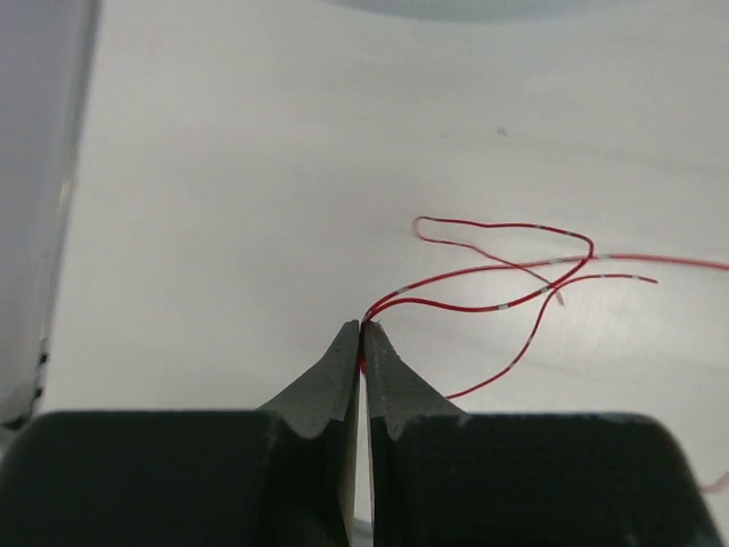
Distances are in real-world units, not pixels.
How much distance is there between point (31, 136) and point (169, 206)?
0.467 ft

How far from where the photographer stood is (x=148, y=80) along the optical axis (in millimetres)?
329

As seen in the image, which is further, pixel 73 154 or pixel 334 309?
pixel 73 154

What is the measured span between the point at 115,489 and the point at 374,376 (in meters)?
0.068

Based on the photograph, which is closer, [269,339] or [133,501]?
[133,501]

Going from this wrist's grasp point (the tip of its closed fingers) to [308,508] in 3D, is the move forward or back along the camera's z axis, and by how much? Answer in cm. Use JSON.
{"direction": "back", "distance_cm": 10.1}

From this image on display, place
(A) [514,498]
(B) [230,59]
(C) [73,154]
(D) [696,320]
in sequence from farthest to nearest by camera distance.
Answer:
(C) [73,154], (B) [230,59], (D) [696,320], (A) [514,498]

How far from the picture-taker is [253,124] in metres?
0.309

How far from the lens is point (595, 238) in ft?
0.861

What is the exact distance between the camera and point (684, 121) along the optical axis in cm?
24.7

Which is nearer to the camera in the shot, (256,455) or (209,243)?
(256,455)

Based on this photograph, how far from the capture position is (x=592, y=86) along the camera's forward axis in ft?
0.843

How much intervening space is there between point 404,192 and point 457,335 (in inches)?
3.92

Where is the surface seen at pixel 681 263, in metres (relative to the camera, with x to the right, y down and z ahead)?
(0.195, -0.012, 0.253)

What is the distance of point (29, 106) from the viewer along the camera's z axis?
352 mm

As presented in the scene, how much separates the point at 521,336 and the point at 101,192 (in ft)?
1.073

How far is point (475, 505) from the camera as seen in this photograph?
0.027 meters

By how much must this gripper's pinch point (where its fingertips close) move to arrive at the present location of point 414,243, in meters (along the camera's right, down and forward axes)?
(0.041, -0.043, 0.138)

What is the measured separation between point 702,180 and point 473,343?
0.164 metres

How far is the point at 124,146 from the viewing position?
0.337m

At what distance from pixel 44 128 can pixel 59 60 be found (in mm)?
56

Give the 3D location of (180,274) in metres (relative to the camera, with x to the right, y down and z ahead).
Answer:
(-0.129, -0.007, 0.328)

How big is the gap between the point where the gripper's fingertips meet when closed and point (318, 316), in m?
0.158

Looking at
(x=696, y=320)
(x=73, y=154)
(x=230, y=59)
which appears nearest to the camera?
(x=696, y=320)

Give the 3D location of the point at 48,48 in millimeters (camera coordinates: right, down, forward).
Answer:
(-243, -189, 352)

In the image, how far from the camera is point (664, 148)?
25.0cm

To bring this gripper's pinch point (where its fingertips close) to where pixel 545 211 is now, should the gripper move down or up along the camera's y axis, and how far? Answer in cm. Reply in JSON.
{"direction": "up", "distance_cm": 6.2}
